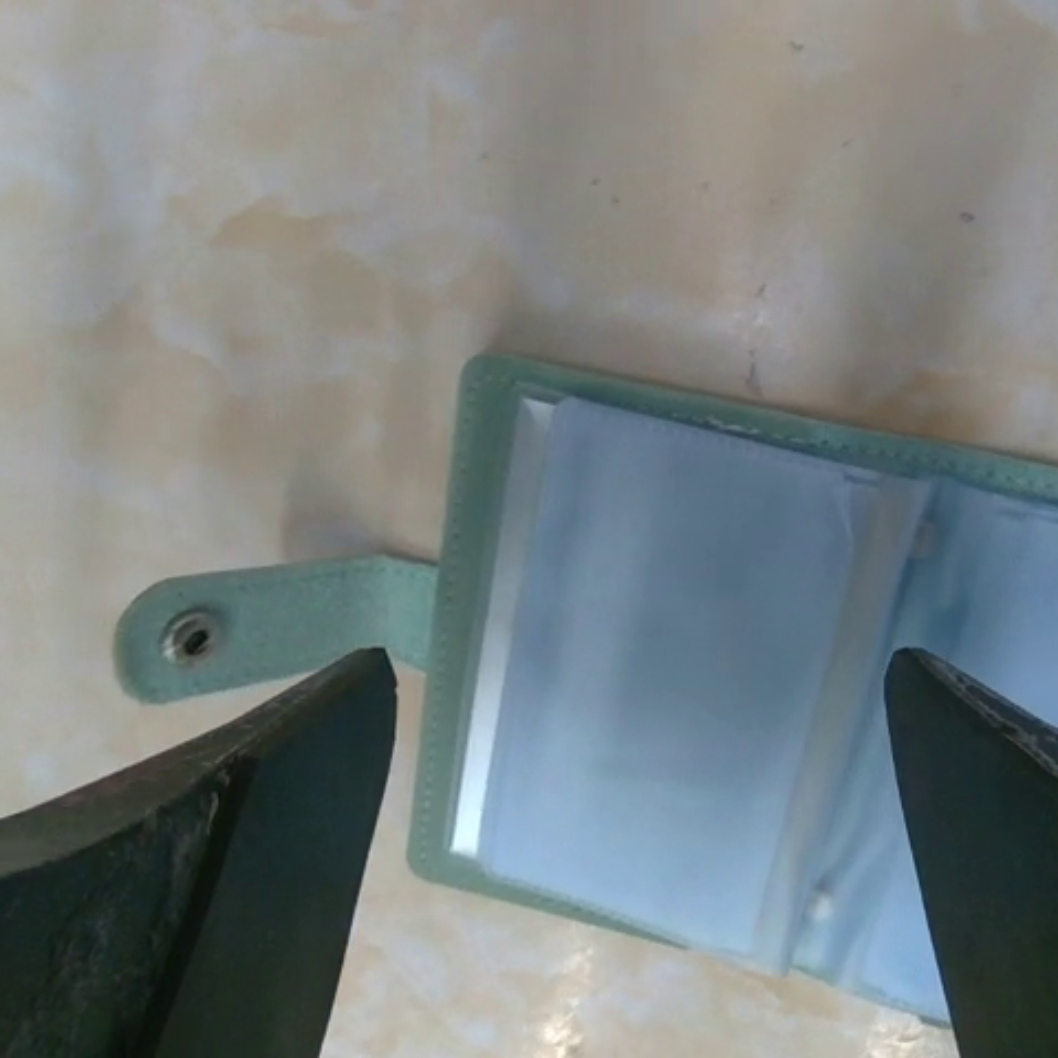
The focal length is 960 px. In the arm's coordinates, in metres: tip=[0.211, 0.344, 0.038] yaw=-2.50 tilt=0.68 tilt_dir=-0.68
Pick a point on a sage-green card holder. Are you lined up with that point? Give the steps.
Sage-green card holder: at (706, 545)
Where the gripper would land if it went straight down: (660, 631)
Gap right in the image ≈ 0.008 m
Gap up in the image ≈ 0.016 m
Image right, in the arm's axes = (cos(yaw), sin(yaw)) = (cos(-2.50), sin(-2.50)) = (-0.801, -0.598)
Image up, in the arm's axes = (-sin(yaw), cos(yaw)) = (0.598, -0.801)
Move = gap right × image right + gap up × image up = 0.008 × (-0.801, -0.598) + 0.016 × (0.598, -0.801) = (0.003, -0.018) m
Goal = tip + move = (0.211, 0.344) + (0.003, -0.018) = (0.214, 0.326) m
Length of the move = √(0.003² + (-0.018)²) = 0.018 m
Lined up (within 0.02 m)? 0.018 < 0.02, so yes
